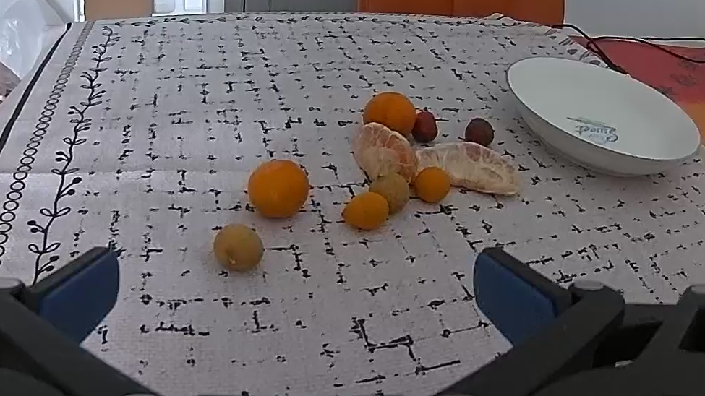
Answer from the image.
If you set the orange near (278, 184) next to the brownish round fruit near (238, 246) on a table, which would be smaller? the brownish round fruit
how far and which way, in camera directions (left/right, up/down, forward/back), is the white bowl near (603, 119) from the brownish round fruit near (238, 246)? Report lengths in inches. right by 13.6 in, up by 2.8 in, forward by 8.0 in
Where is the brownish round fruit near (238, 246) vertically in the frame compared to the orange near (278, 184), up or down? down
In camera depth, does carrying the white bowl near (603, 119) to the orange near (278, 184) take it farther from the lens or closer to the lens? closer
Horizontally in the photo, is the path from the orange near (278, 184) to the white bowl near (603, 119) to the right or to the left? right
